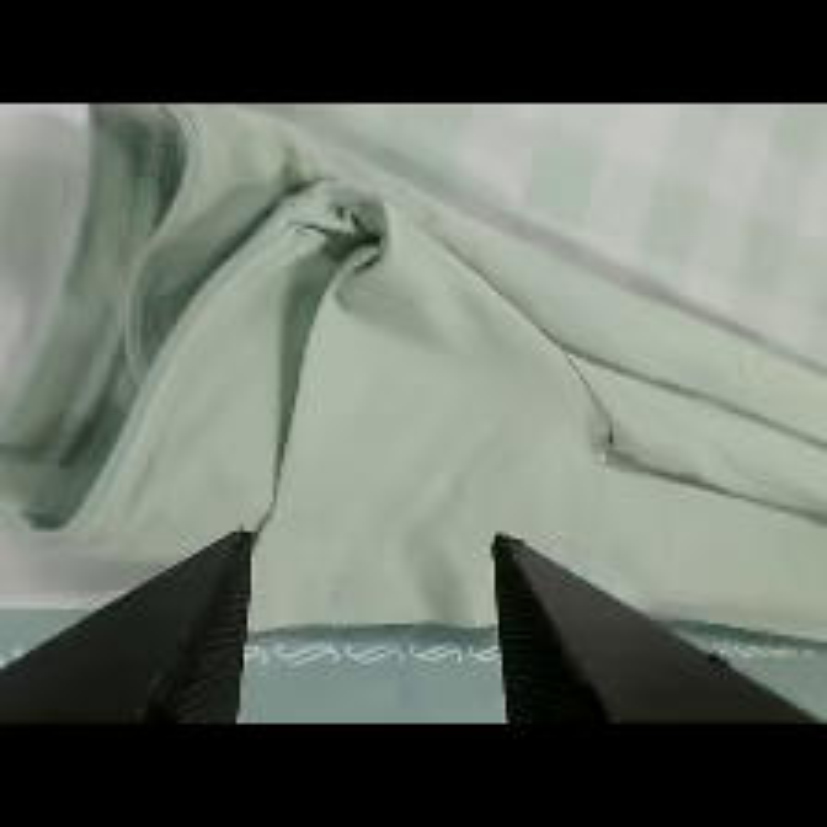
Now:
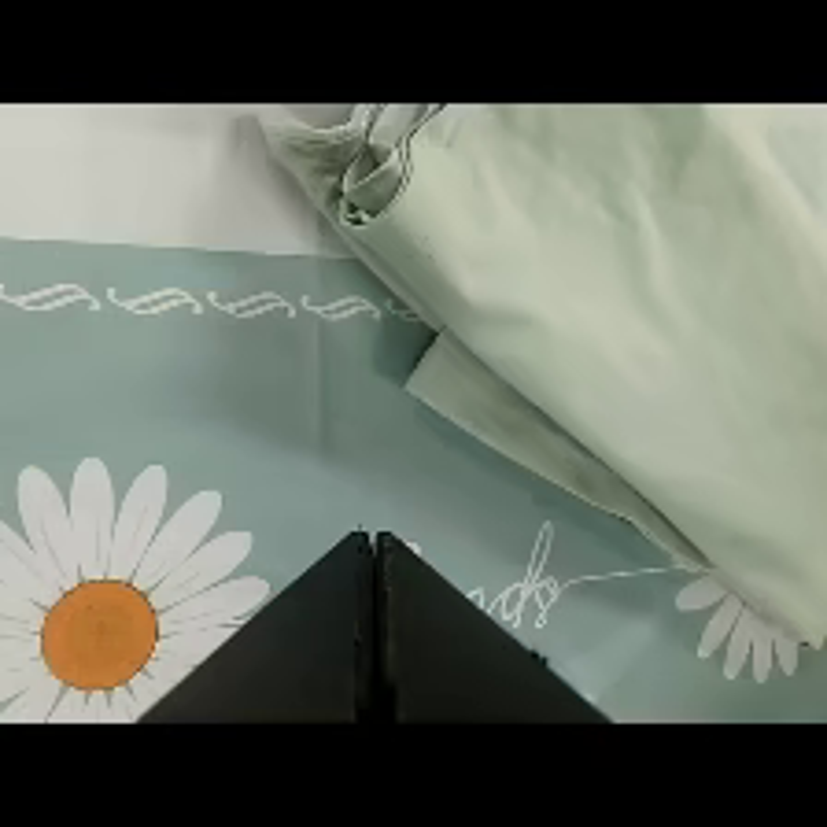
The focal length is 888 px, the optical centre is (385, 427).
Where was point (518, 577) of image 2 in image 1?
out of view
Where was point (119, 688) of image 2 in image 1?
out of view
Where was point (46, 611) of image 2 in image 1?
out of view
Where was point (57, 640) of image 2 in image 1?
out of view
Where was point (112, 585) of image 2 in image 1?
out of view
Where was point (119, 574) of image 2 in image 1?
out of view
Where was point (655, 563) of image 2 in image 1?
out of view
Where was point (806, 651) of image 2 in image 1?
out of view
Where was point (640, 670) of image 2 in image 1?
out of view
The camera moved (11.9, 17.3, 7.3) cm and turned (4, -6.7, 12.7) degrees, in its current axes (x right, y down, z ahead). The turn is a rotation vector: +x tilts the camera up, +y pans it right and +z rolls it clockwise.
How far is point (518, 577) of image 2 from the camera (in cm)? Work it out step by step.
Match in image 1: out of view, so can't triangulate
Estimated depth ≈ 37.5 cm
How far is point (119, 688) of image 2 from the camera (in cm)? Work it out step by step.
Match in image 1: out of view, so can't triangulate
Estimated depth ≈ 30.4 cm
